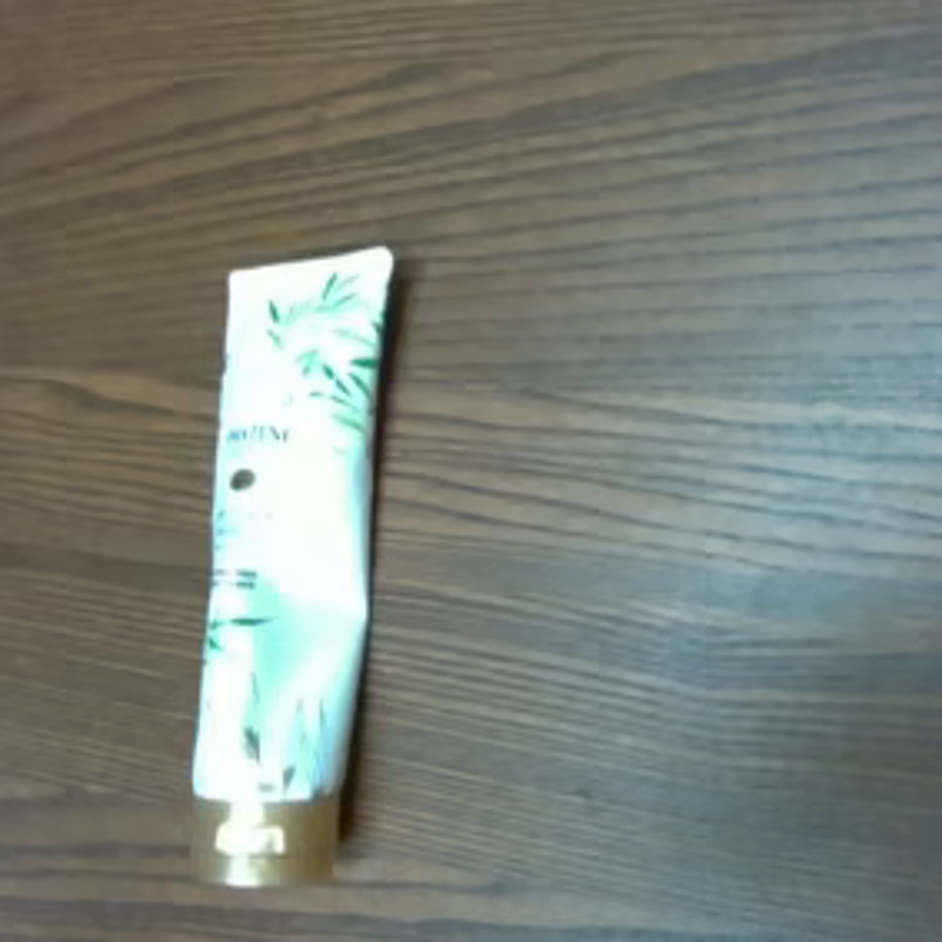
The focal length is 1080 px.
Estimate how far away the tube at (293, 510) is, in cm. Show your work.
Physical size ≈ 20.8 cm
Edges: (266, 883), (312, 262)
Apparent size = √((312 - 266)² + (883 - 262)²) = 623 px
Distance from the camera = focal length · physical size / apparent size = 1080 · 20.8 / 623 = 36.1 cm
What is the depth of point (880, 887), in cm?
32.0
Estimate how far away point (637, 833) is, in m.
0.345
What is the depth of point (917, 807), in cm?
31.9
